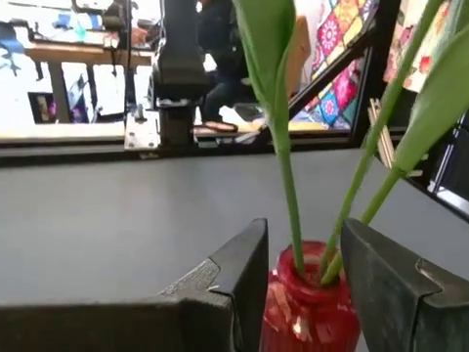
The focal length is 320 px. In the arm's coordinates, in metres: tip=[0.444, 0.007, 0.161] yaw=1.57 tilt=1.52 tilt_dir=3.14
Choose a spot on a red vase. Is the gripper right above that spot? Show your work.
Red vase: at (310, 318)
Going straight down, the gripper lands at: (292, 325)
Gap right in the picture ≈ 0.007 m
Gap up in the picture ≈ 0.002 m
Picture right, in the arm's axes = (cos(yaw), sin(yaw)) = (cos(1.57), sin(1.57)) = (0.001, 1.000)
Picture up, in the arm's axes = (-sin(yaw), cos(yaw)) = (-1.000, 0.001)
Move = gap right · picture right + gap up · picture up = 0.007 · (0.001, 1.000) + 0.002 · (-1.000, 0.001) = (-0.002, 0.007) m
New position = tip + move = (0.444, 0.007) + (-0.002, 0.007) = (0.442, 0.014) m
Distance to move = √((-0.002)² + 0.007²) = 0.007 m
Lined up (within 0.02 m)? 0.007 < 0.02, so yes
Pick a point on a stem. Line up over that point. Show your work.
Stem: at (395, 174)
Going straight down, the gripper lands at: (292, 325)
Gap right in the picture ≈ 0.030 m
Gap up in the picture ≈ 0.008 m
Picture right, in the arm's axes = (cos(yaw), sin(yaw)) = (cos(1.57), sin(1.57)) = (0.001, 1.000)
Picture up, in the arm's axes = (-sin(yaw), cos(yaw)) = (-1.000, 0.001)
Move = gap right · picture right + gap up · picture up = 0.030 · (0.001, 1.000) + 0.008 · (-1.000, 0.001) = (-0.008, 0.030) m
New position = tip + move = (0.444, 0.007) + (-0.008, 0.030) = (0.436, 0.037) m
Distance to move = √((-0.008)² + 0.030²) = 0.031 m
Lined up before moving (within 0.02 m)? 0.031 ≥ 0.02, so no
